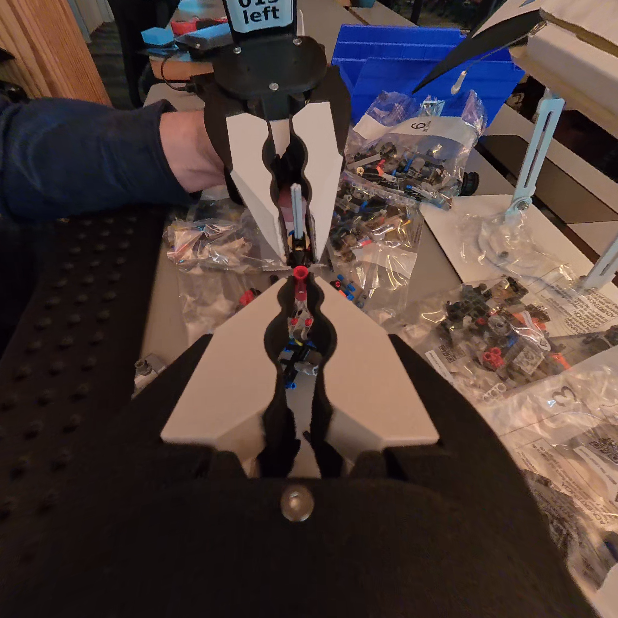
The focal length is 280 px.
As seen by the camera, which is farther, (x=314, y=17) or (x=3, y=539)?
(x=314, y=17)

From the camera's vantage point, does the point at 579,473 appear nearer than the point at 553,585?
No

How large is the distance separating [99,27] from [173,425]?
17.133 ft

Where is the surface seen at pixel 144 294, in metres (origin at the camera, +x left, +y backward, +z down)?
(0.156, -0.263, -0.014)

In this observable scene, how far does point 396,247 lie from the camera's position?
1.065 feet

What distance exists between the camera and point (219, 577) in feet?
0.135

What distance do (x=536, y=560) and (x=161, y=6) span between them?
4.649ft

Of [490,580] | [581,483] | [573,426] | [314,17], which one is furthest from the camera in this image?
[314,17]

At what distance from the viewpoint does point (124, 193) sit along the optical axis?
28.6 centimetres

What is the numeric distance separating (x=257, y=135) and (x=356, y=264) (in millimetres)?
166

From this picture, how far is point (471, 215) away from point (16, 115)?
1.628 ft

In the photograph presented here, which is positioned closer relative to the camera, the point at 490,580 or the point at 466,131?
the point at 490,580

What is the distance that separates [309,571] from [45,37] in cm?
78.6

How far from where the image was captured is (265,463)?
0.201m

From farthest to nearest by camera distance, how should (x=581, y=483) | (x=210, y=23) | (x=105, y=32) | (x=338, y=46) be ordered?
(x=105, y=32)
(x=210, y=23)
(x=338, y=46)
(x=581, y=483)

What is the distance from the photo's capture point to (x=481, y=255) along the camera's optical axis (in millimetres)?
335

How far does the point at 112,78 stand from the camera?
2417mm

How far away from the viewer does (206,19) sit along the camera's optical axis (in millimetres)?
701

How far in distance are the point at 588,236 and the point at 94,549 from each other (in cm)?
53.4

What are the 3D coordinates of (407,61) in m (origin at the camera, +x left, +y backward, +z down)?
(-0.150, -0.438, -0.382)

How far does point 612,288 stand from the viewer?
12.73 inches

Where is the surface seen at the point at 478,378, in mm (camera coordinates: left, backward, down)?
(-142, -243, 58)

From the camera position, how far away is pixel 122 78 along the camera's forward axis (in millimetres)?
2421
